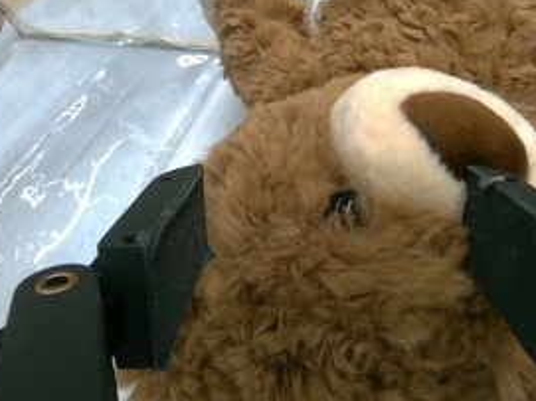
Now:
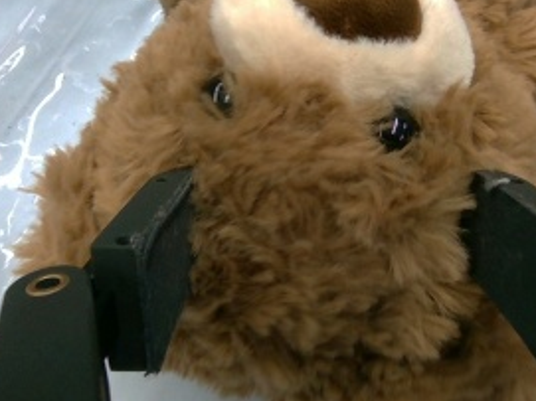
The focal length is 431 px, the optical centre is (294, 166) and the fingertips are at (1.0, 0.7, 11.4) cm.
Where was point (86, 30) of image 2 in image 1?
[139, 88]
